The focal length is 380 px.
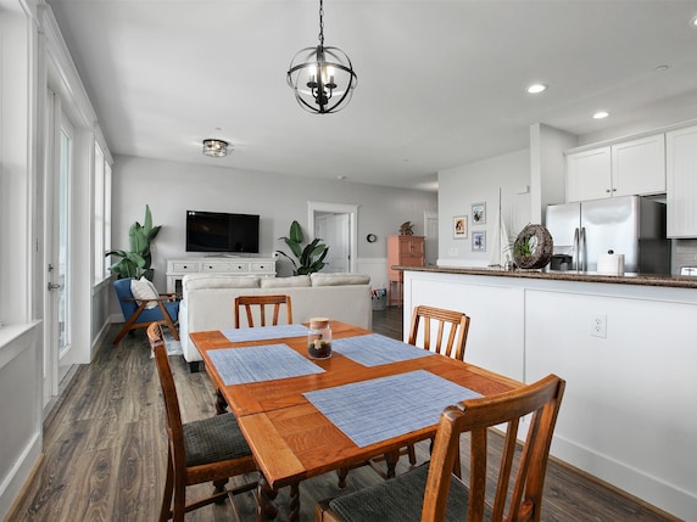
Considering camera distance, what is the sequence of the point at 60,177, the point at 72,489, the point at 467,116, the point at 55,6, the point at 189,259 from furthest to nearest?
the point at 189,259, the point at 467,116, the point at 60,177, the point at 55,6, the point at 72,489

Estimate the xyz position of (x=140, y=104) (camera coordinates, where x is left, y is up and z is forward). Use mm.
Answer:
(2105, 1598, 3931)

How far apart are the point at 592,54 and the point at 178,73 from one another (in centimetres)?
329

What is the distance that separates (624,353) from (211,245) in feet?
20.0

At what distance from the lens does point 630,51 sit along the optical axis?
2729mm

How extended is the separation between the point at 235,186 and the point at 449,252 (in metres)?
3.99

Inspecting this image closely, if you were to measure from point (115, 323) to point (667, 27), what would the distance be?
23.4 feet

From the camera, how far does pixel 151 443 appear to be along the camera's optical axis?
7.32ft

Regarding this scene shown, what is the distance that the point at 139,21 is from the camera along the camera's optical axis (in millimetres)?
2519

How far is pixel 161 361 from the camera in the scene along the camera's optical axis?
1168 millimetres

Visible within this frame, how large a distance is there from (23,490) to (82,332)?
2.31 metres

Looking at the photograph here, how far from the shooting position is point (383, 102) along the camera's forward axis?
148 inches

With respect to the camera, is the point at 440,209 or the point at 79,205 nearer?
the point at 79,205

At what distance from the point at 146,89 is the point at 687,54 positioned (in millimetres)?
4488

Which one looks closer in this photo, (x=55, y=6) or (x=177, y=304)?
(x=55, y=6)

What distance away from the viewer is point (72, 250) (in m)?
3.67

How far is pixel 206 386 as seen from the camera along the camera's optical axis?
3147 mm

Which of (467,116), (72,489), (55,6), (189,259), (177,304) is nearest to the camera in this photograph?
(72,489)

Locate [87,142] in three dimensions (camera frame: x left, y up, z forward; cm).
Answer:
(260, 118, 387)

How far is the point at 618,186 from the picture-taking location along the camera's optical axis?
389 centimetres

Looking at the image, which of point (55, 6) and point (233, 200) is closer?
point (55, 6)

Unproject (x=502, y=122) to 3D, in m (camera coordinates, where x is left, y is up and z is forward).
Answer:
(-1.77, 1.59, 4.26)

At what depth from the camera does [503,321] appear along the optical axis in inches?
92.9
